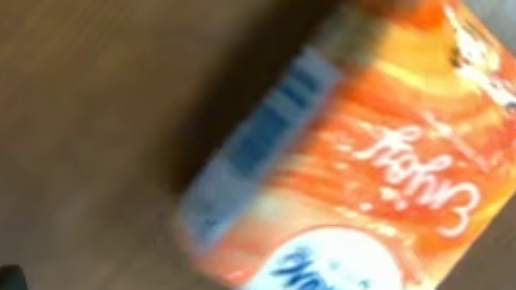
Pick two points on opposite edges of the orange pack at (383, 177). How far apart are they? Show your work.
Real size ≈ 5.4 cm
Endpoints: (274, 88), (468, 246)
Size in pixels = √((468 − 274)² + (246 − 88)²) = 250 px
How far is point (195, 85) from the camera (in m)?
0.150
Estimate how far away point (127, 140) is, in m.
0.148
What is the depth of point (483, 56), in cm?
13.9
